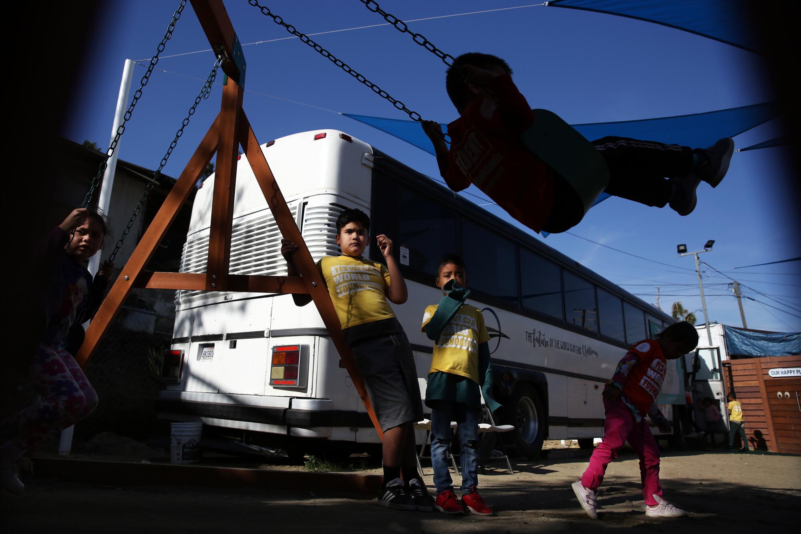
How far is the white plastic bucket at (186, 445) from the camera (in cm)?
458.2
